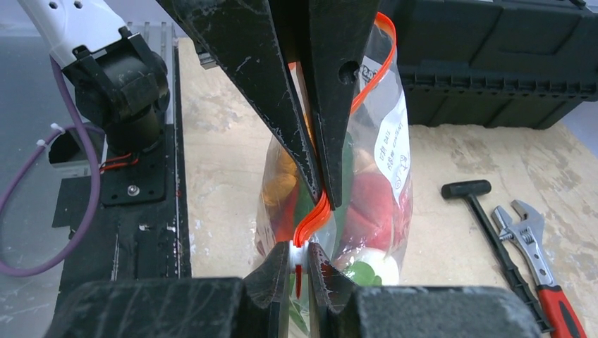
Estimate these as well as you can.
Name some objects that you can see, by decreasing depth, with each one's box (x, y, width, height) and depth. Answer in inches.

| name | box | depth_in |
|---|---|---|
| black rubber mallet | [441, 180, 113, 152] | 17.1 |
| black plastic toolbox | [381, 0, 217, 129] | 16.7 |
| adjustable wrench | [492, 200, 95, 138] | 16.2 |
| clear plastic bag | [255, 13, 158, 322] | 8.4 |

